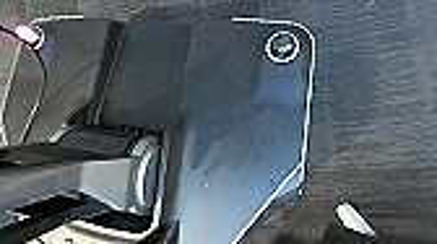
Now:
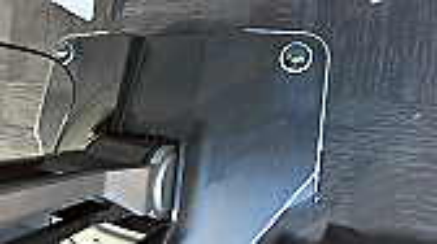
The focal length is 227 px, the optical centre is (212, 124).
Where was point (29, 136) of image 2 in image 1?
out of view
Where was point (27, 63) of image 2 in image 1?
out of view
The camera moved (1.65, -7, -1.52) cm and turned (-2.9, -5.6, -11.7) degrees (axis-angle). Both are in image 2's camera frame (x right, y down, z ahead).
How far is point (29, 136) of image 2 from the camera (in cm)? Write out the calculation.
In image 1: out of view, so can't triangulate
Estimated depth ≈ 97.5 cm
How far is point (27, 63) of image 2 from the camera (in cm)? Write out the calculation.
In image 1: out of view, so can't triangulate
Estimated depth ≈ 99.7 cm
